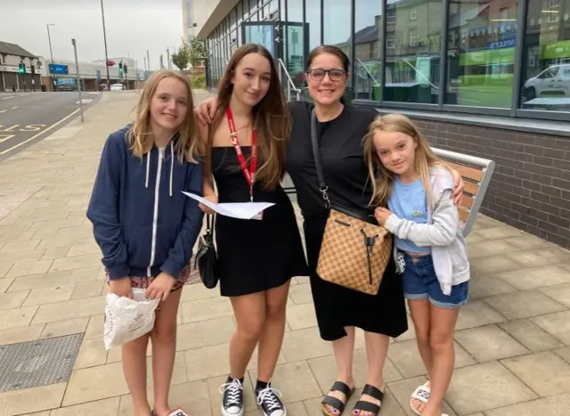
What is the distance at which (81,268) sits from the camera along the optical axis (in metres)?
4.61

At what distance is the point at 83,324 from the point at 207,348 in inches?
40.2

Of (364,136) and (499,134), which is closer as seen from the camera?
(364,136)

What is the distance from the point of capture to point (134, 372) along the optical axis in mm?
2244

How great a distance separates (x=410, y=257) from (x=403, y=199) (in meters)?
0.25

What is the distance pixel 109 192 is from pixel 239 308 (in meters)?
0.81

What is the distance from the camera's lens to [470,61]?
20.9ft

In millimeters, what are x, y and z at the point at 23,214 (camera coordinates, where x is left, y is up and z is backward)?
(3596, -86, -6727)

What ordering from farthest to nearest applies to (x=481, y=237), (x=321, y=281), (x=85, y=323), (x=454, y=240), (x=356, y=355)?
(x=481, y=237), (x=85, y=323), (x=356, y=355), (x=321, y=281), (x=454, y=240)

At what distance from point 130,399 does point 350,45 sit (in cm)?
826

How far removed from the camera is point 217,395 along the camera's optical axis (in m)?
2.62

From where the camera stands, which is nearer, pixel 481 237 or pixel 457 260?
pixel 457 260

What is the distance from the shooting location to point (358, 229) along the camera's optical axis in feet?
6.77

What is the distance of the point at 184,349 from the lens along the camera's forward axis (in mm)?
3100

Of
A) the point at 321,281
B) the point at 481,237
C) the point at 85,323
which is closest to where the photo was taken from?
the point at 321,281

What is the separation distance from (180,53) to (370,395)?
51867 millimetres

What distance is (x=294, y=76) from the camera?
1359 cm

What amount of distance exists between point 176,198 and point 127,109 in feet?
91.1

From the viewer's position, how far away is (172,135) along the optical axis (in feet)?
6.80

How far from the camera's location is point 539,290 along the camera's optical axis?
3.69m

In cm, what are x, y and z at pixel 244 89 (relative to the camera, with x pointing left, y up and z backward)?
(17, 51, -211)

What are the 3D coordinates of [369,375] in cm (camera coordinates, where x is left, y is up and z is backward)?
(-42, -84, -246)

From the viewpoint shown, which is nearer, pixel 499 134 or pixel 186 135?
pixel 186 135
